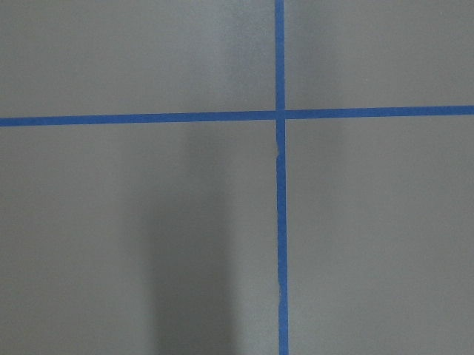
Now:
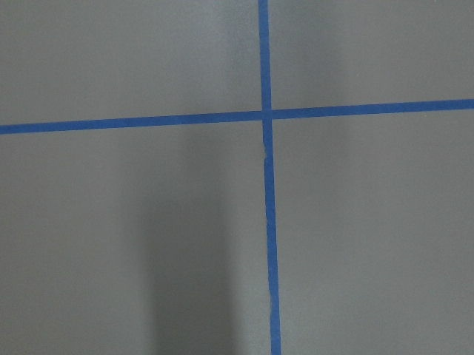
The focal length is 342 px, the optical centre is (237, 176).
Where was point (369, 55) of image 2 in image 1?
[378, 62]
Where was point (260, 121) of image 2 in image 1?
[273, 121]
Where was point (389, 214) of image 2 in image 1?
[393, 211]
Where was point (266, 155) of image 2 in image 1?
[278, 153]
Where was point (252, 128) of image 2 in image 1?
[265, 127]
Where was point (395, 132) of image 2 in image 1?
[401, 134]
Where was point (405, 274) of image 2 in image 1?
[408, 268]
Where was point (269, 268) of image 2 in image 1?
[279, 261]
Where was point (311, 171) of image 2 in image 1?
[321, 169]
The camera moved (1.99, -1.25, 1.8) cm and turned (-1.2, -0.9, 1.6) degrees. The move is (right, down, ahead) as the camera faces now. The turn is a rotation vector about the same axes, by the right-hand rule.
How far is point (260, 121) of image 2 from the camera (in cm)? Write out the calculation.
Match in image 1: (273, 121)
Lens distortion: small
Corrected for the turn = (273, 121) rotated by (1.2, 0.9, -1.6) degrees = (277, 112)
Parallax in x = 277 − 260 = 17 px
Pixels from centre = 277 − 237 = 40 px
Depth = (focal length × move right − pixels from centre × move ahead) / parallax = (342 × 1.99 − 40 × 1.8) / 17 = (680.58 − 72) / 17 = 608.58 / 17 = 35.8 cm
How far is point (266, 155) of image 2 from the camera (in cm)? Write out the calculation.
Match in image 1: (278, 153)
Lens distortion: small
Corrected for the turn = (278, 153) rotated by (1.2, 0.9, -1.6) degrees = (283, 145)
Parallax in x = 283 − 266 = 17 px
Pixels from centre = 283 − 237 = 46 px
Depth = (focal length × move right − pixels from centre × move ahead) / parallax = (342 × 1.99 − 46 × 1.8) / 17 = (680.58 − 82.8) / 17 = 597.78 / 17 = 35.2 cm
